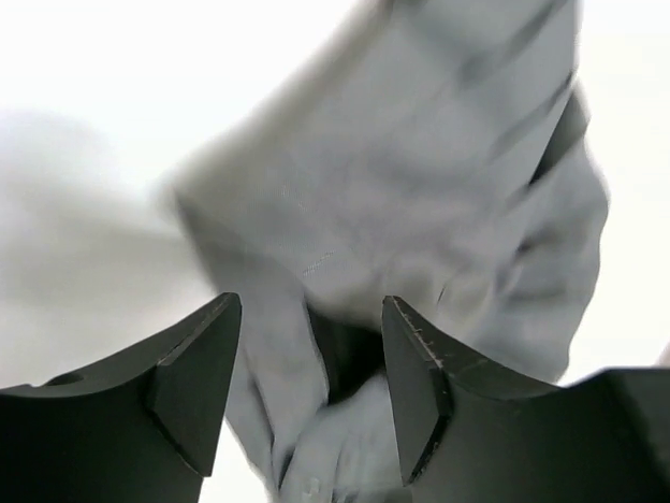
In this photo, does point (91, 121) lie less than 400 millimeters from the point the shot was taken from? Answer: yep
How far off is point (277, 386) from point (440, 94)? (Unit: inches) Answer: about 8.0 inches
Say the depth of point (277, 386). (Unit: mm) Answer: about 269 millimeters
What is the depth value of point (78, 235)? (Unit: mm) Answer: about 185 millimeters
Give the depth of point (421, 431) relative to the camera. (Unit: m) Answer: about 0.087 meters
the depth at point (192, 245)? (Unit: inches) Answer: about 8.4 inches
